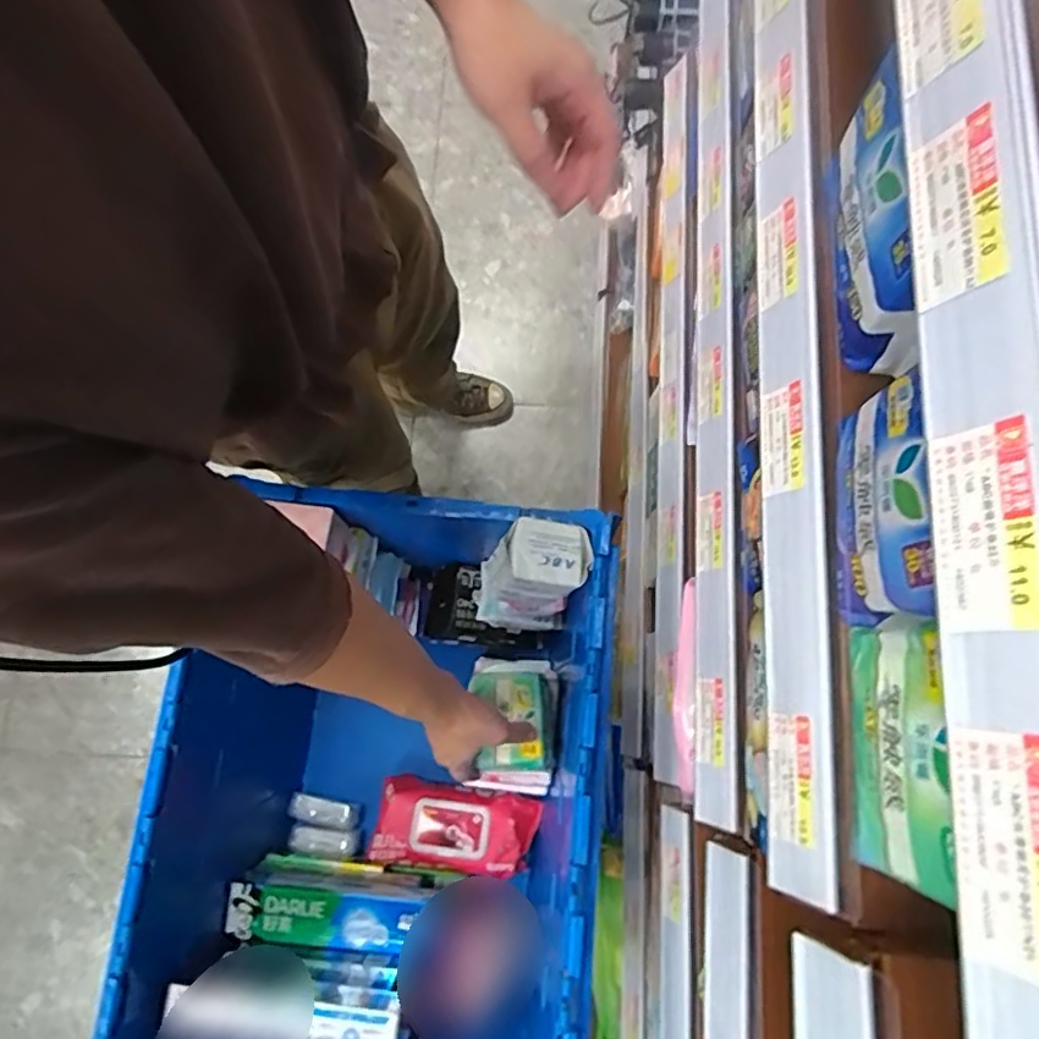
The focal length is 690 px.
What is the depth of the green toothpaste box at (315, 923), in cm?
79.4
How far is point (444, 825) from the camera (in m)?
0.89
